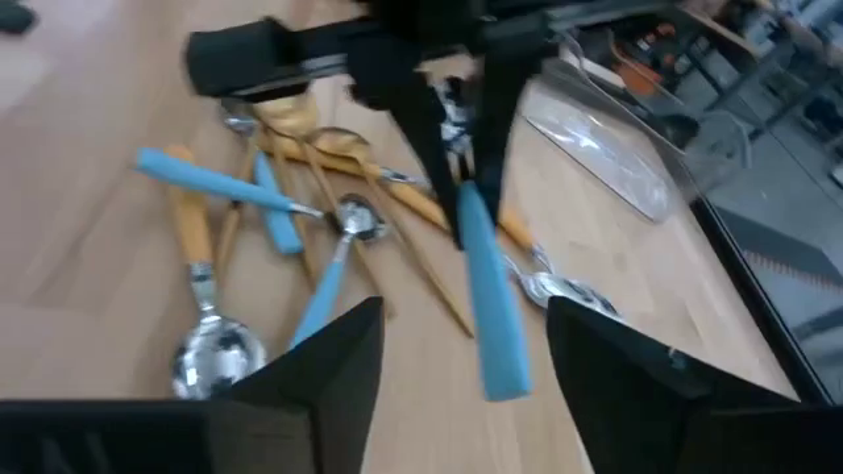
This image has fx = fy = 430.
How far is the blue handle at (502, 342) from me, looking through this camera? That's 133 mm.
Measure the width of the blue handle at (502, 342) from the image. Just about 13 mm.
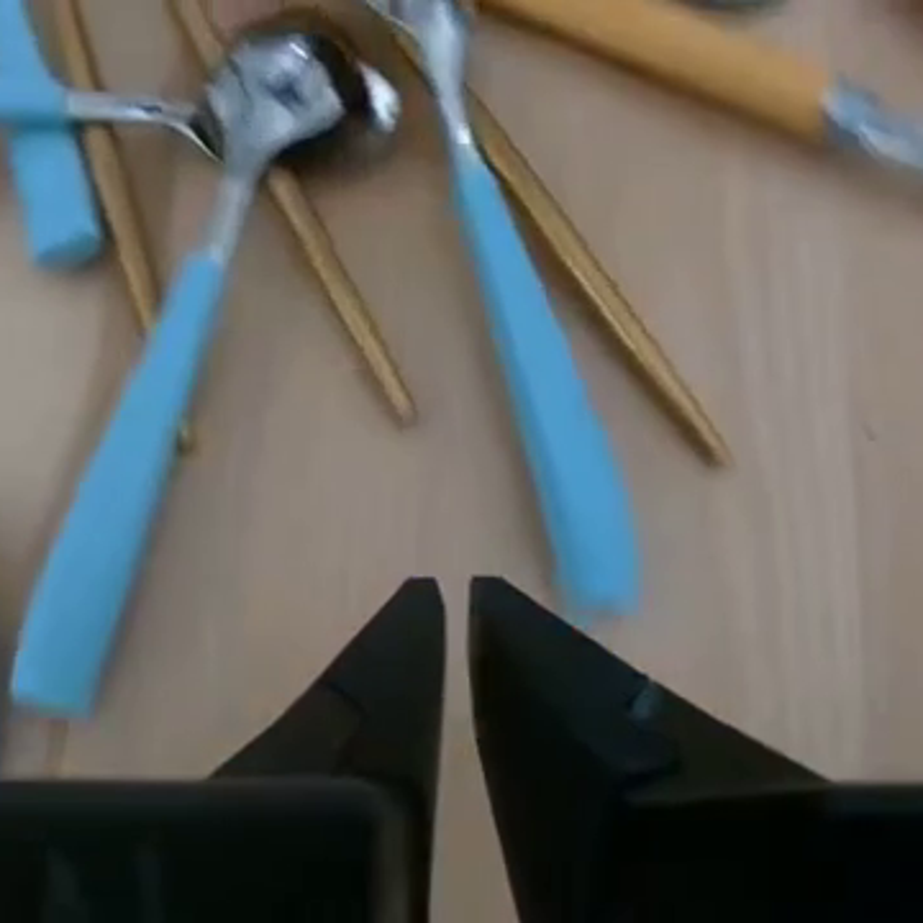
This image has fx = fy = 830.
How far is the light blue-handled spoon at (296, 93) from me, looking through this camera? That's 172 mm.
